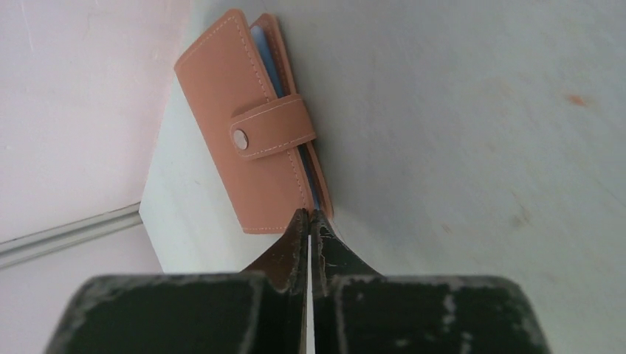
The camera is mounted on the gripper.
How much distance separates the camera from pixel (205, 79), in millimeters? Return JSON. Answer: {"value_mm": 162}
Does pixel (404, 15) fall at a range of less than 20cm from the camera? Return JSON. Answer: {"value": true}
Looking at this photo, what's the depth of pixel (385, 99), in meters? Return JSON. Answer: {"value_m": 0.110}
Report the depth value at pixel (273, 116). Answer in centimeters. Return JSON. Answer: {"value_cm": 13.5}
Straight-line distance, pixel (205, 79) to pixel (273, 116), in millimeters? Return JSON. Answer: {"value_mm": 53}
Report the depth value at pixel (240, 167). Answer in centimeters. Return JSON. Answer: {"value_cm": 16.8}
